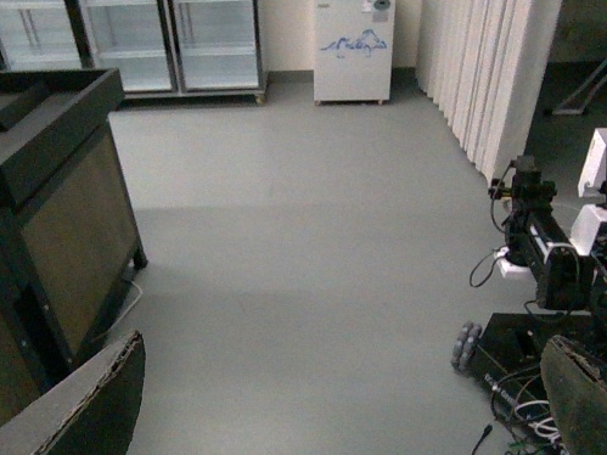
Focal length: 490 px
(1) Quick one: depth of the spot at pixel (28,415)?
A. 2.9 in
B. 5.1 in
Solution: A
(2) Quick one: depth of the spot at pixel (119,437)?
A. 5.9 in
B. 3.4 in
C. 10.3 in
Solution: B
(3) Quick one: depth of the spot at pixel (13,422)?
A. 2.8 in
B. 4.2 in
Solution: A
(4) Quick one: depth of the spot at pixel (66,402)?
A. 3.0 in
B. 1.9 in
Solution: A
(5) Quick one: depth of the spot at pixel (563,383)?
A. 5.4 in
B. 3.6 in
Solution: B
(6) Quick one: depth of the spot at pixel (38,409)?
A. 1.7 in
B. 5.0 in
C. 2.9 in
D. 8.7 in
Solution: C
